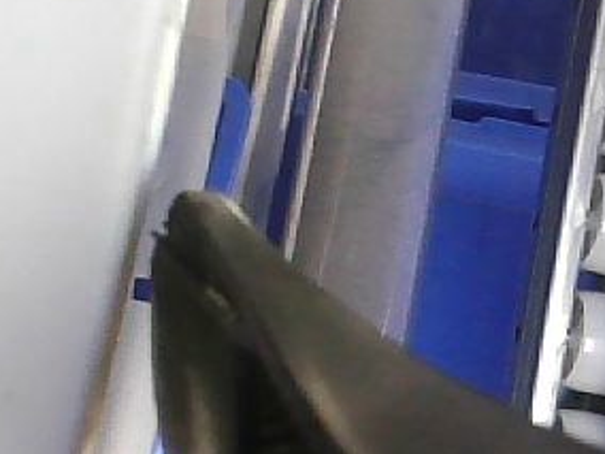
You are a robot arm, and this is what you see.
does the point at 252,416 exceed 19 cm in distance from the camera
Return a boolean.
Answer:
False
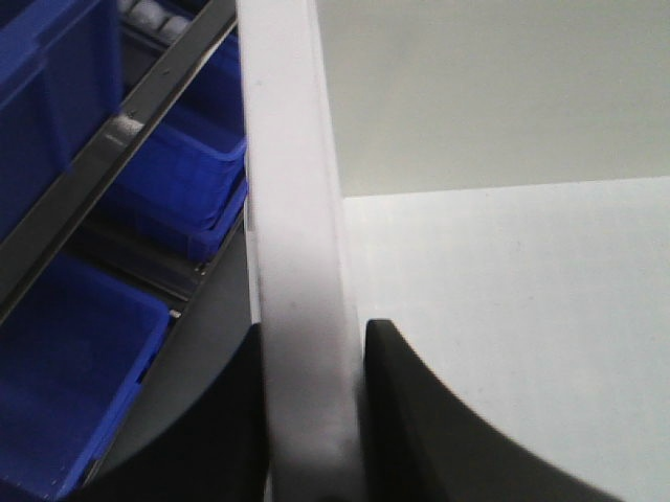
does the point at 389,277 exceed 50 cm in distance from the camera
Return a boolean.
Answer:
False
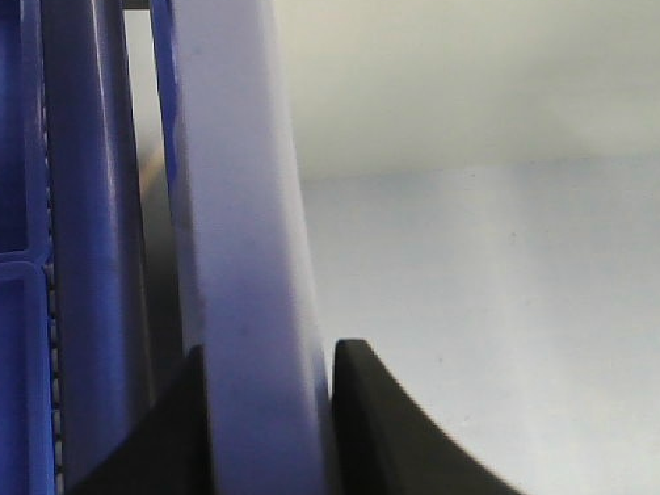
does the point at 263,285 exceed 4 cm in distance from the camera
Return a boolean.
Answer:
True
